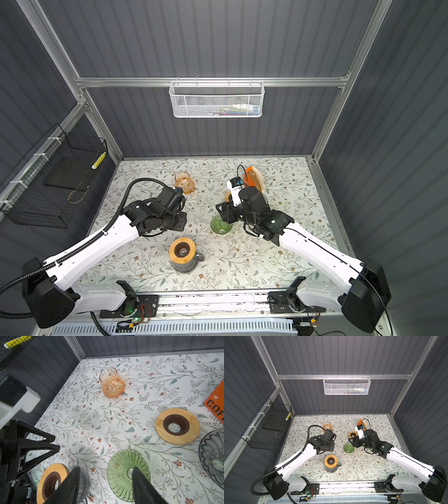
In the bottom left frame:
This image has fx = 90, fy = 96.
Operator: How much more must the gripper move forward for its fingers to be level with the green dripper @ x=122, y=475? Answer in a sentence.
Robot: Looking down the gripper's axis, the fingertips are behind the green dripper @ x=122, y=475 by 99 mm.
Operator: Does the green dripper @ x=122, y=475 sit on the left-hand side of the gripper in this picture? Answer yes or no.
Robot: no
Operator: To aim straight at the green dripper @ x=122, y=475, how far up or down in the gripper's frame should the gripper travel? Answer in a sentence.
Robot: In the wrist camera image, the vertical offset of the green dripper @ x=122, y=475 from the gripper's pointing line is 156 mm down.
